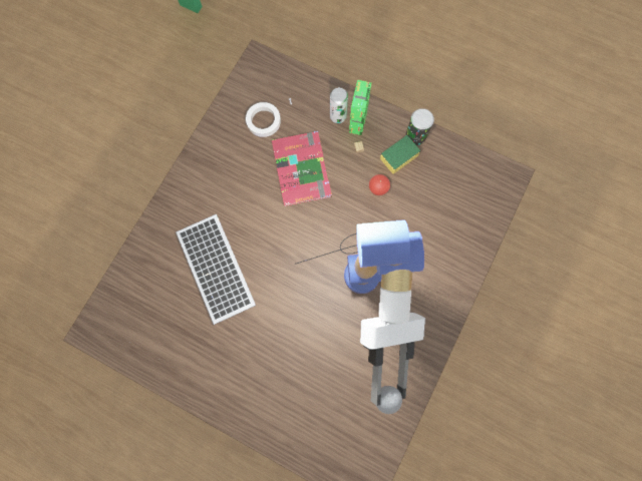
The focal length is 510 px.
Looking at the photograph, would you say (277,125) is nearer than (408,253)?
No

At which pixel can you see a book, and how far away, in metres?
(301, 168), 1.552 metres

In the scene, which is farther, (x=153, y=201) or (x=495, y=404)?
(x=495, y=404)

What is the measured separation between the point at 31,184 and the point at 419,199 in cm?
185.4

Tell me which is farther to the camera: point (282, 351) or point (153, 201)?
point (153, 201)

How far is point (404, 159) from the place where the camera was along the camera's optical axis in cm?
152.4

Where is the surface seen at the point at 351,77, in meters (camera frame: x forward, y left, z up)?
(2.463, -0.149, 0.794)

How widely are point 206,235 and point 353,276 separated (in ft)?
1.566

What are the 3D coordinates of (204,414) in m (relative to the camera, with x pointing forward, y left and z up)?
(1.405, 0.325, -0.483)

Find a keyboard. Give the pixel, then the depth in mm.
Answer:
(215, 269), 1485 mm

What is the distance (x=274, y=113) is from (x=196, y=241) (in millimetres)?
465

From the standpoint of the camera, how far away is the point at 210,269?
148.2 centimetres

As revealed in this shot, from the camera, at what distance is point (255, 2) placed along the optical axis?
8.432ft

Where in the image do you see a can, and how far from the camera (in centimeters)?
(419, 125), 146.1 centimeters

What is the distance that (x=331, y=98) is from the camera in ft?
4.837

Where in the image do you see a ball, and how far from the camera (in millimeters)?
(389, 400), 1026 millimeters

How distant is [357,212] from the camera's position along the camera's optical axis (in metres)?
1.531

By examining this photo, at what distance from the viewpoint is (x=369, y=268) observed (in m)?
1.068

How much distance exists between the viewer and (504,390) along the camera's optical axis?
6.949 feet

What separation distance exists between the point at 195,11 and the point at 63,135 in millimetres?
894

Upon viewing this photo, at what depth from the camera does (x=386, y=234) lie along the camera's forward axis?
88.2 cm
